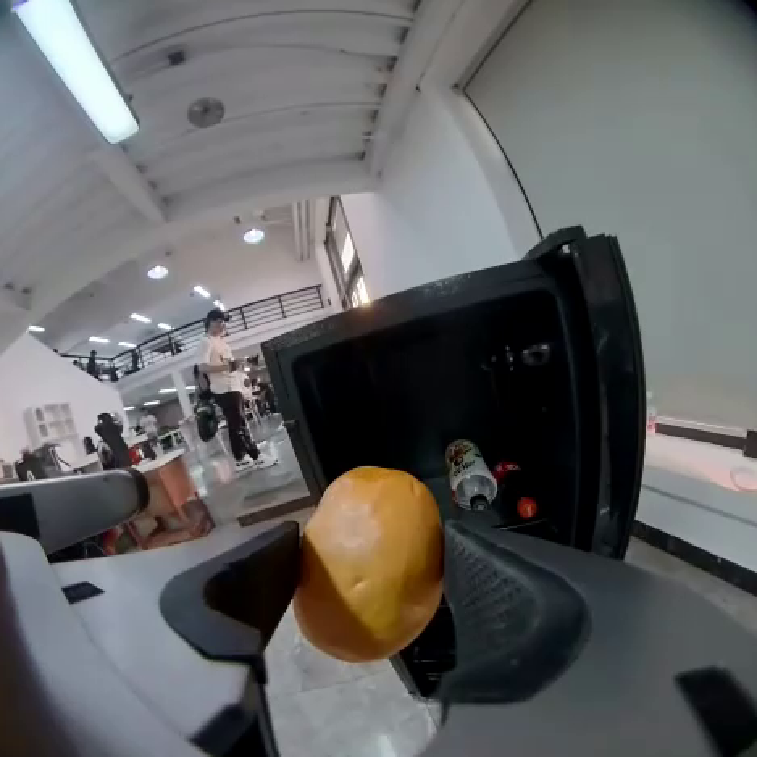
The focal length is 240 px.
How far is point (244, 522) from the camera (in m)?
1.85
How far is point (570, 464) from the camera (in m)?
0.27
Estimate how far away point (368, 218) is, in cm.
266.1
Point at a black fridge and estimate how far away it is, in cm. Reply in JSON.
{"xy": [378, 373], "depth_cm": 60.8}
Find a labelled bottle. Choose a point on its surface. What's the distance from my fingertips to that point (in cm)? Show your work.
Where the fingertips would meet: at (349, 517), depth ≈ 10.7 cm
Labelled bottle: at (468, 470), depth ≈ 43.3 cm
Forward = object depth − fingertip depth = 43.3 − 10.7 = 32.6 cm
Right of the fingertips ≈ 20.4 cm
Down from the fingertips ≈ 7.6 cm
Distance = √(forward² + right² + down²) = √(32.6² + 20.4² + 7.6²) = 39.2 cm
